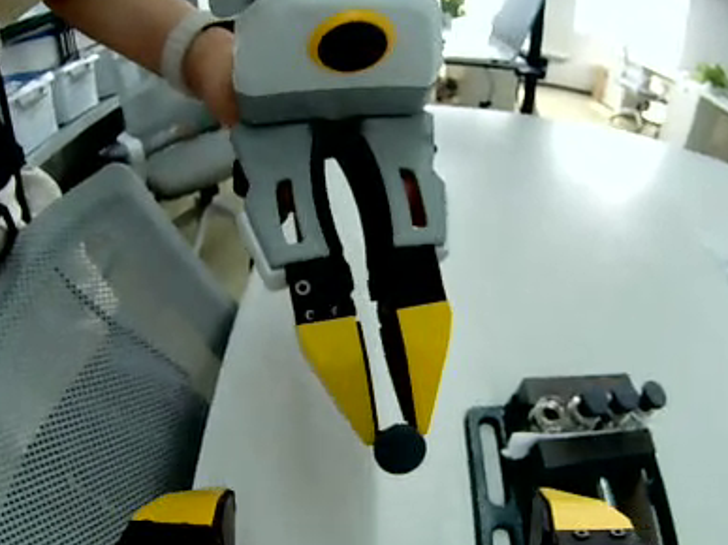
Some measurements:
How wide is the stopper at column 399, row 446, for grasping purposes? ~2 cm
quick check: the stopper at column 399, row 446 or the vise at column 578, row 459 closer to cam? The stopper
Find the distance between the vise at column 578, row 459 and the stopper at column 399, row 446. ~12 cm
